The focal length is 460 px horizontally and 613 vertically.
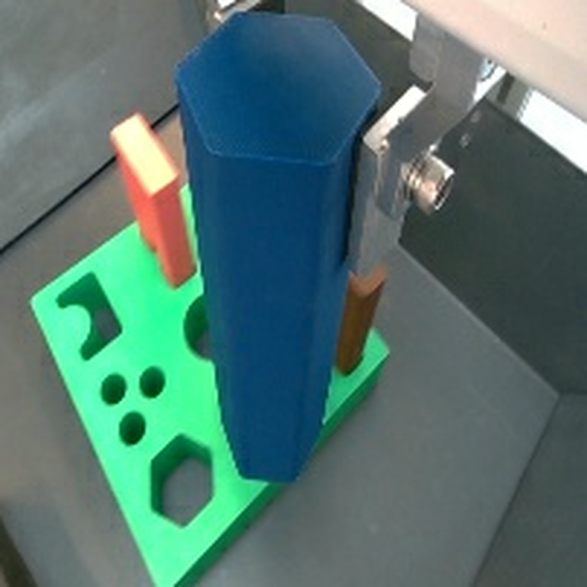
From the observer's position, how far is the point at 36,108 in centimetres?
48.2

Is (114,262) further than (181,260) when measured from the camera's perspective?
Yes

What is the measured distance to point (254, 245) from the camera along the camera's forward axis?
0.374 feet

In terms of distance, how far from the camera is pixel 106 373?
37.9cm

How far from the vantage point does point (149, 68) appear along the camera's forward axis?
54.6cm

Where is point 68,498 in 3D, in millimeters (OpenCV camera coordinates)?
(-192, 131, 387)

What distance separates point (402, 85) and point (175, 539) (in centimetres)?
36.1

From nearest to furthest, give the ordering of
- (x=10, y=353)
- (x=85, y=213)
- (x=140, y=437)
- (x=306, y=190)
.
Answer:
1. (x=306, y=190)
2. (x=140, y=437)
3. (x=10, y=353)
4. (x=85, y=213)

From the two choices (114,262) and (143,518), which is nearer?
(143,518)

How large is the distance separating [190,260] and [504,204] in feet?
0.945

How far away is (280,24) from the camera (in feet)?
0.402

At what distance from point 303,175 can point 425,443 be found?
1.191 ft

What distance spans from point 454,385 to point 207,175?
1.293 feet

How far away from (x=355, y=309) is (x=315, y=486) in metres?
0.146

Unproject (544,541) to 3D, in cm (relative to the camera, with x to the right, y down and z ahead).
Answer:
(19.8, 14.7, 36.2)

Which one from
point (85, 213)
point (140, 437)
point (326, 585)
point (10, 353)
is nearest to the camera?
point (326, 585)

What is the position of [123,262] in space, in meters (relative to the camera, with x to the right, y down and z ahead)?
(-0.159, -0.022, 0.421)

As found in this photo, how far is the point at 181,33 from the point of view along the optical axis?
0.566 meters

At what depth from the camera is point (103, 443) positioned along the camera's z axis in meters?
0.356

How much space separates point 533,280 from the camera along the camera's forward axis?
0.422m

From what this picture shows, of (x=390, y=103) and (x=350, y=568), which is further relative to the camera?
(x=390, y=103)

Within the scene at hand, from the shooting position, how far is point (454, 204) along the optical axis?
44.7 centimetres

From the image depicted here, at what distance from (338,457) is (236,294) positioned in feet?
1.024
